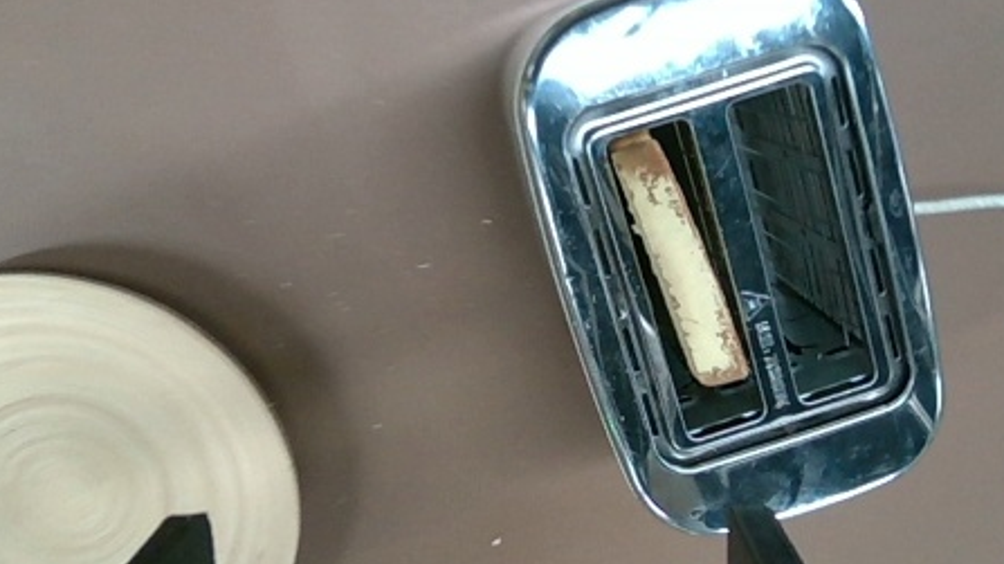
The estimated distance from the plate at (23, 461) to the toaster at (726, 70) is 48.2 centimetres.
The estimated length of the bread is 11.8 centimetres.
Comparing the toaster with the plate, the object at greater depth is the plate.
